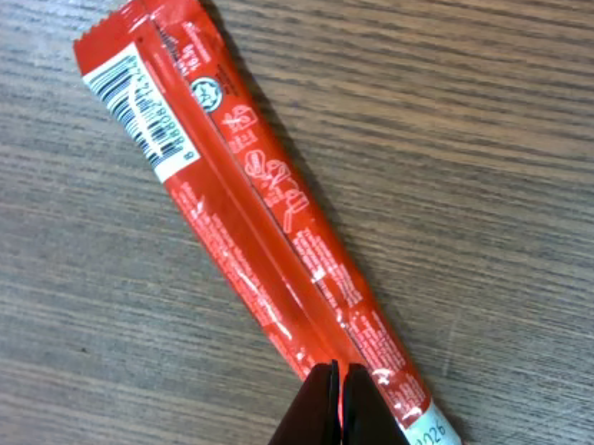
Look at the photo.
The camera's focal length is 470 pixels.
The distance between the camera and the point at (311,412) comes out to seven centimetres.
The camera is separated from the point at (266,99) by twelve centimetres.
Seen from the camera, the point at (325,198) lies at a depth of twelve centimetres.
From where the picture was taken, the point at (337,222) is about twelve centimetres away.
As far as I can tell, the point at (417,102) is eleven centimetres from the camera.
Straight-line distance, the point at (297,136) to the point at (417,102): three centimetres.
